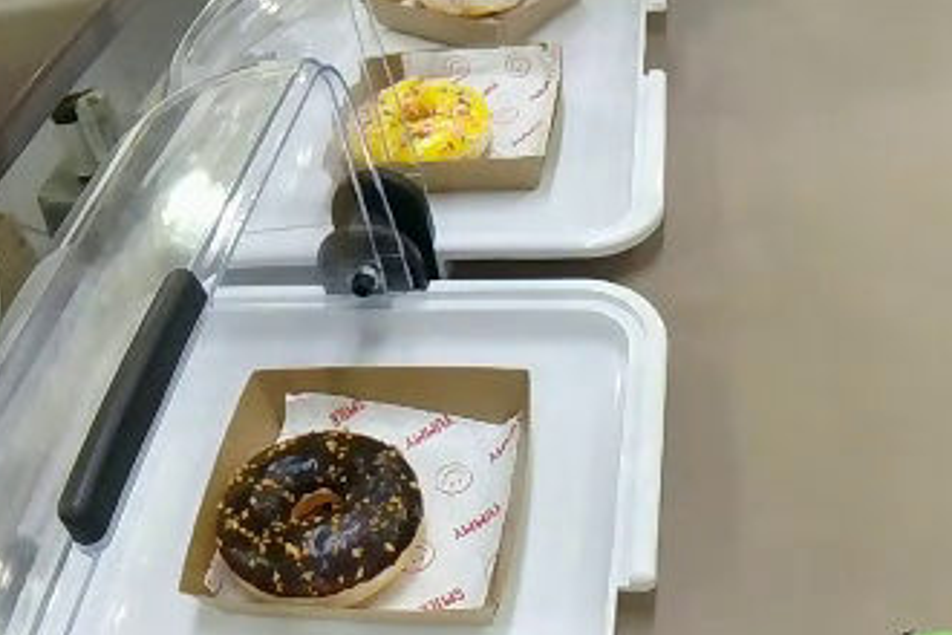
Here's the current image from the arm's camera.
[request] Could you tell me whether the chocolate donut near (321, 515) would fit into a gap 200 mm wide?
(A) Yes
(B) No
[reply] A
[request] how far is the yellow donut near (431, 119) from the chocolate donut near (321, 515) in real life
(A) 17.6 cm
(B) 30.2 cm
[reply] B
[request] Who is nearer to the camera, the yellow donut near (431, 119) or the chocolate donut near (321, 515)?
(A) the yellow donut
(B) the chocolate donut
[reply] B
